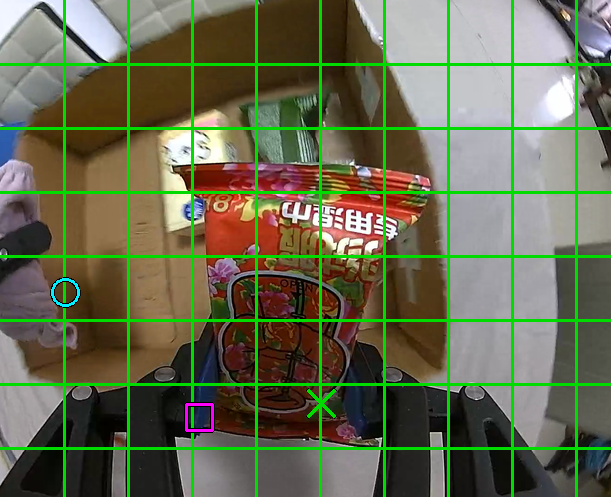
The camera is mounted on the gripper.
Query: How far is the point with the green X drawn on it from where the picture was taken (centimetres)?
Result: Approximately 9.1cm
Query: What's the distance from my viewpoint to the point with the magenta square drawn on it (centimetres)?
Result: Approximately 6.4cm
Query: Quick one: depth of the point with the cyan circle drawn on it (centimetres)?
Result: Approximately 23.5cm
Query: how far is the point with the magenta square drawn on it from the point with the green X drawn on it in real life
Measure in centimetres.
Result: Approximately 4.4cm
